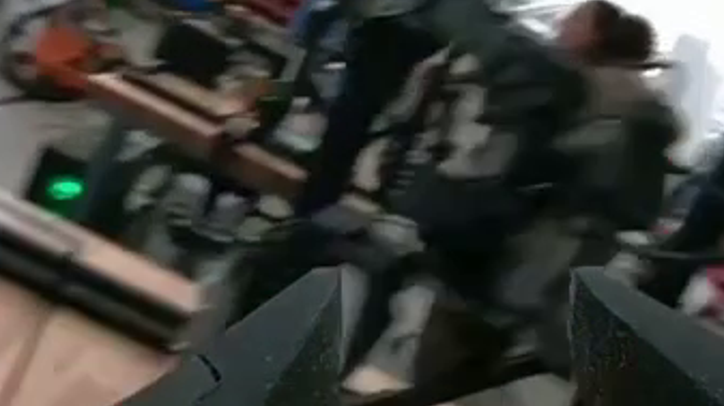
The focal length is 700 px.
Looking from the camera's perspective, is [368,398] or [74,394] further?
[368,398]

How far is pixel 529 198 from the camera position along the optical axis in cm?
40.8

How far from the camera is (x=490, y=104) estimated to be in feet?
1.510

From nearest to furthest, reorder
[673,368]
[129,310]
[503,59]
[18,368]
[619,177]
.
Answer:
1. [673,368]
2. [619,177]
3. [503,59]
4. [18,368]
5. [129,310]

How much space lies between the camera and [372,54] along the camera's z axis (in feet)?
2.219

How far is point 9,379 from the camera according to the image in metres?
0.600

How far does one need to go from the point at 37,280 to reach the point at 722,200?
2.345 ft

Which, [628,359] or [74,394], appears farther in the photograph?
[74,394]

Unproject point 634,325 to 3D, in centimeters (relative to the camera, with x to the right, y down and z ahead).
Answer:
(3.3, 1.5, 8.2)

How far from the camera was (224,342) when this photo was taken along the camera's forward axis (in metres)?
0.078

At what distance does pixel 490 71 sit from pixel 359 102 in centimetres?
23.6

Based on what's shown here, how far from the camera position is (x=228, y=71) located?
2.311m

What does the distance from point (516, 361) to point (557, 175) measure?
0.113 meters

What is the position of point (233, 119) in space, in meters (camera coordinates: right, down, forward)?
(-0.370, -0.244, 2.038)

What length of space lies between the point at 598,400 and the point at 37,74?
4992mm

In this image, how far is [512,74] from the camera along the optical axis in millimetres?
454

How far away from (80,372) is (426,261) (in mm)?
397

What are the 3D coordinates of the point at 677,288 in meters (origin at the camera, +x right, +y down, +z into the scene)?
(0.335, 0.091, 0.720)

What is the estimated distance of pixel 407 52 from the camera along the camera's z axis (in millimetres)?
680

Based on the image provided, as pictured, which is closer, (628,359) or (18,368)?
(628,359)

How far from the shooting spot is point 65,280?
75.8 cm

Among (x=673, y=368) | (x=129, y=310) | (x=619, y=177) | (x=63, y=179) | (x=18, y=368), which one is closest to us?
(x=673, y=368)

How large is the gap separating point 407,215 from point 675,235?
425 millimetres
